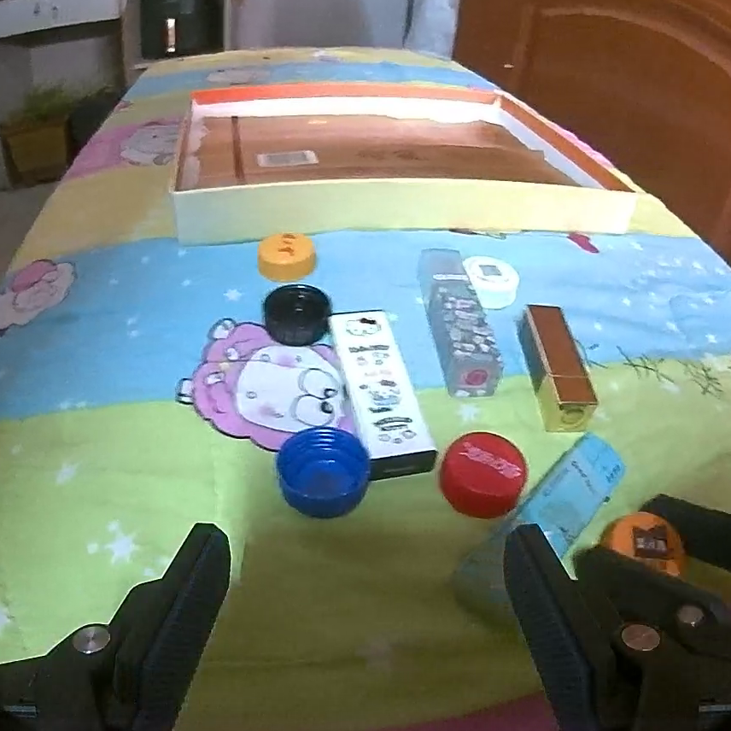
<question>How far off is the blue cap near (320, 464) from whoever took this picture? Answer in a sentence.</question>
<answer>The range from the camera to the blue cap near (320, 464) is 173 mm.</answer>
<question>How wide is the black cap near (296, 313) from the gripper's point of view? Answer in a sentence.</question>
<answer>In reality, the black cap near (296, 313) is 28 mm wide.</answer>
<question>So which is further, the red cap near (482, 479) or the yellow cap near (283, 255)? Answer in a sentence.</question>
<answer>Comparing the yellow cap near (283, 255) and the red cap near (482, 479), the more distant object is the yellow cap.</answer>
<question>Please work out how wide the red cap near (482, 479) is. Answer in a sentence.</question>
<answer>The span of the red cap near (482, 479) from edge to edge is 28 mm.</answer>
<question>Can I get the width of the blue cap near (320, 464)? Answer in a sentence.</question>
<answer>The true width of the blue cap near (320, 464) is 29 mm.</answer>
